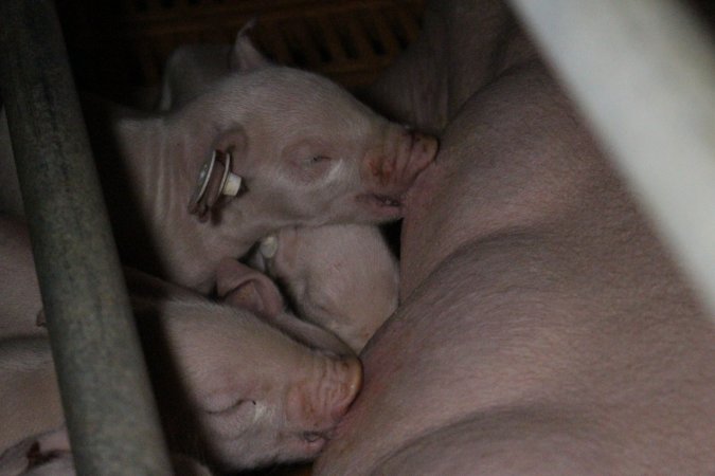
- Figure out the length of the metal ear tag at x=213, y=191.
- 27 millimeters.
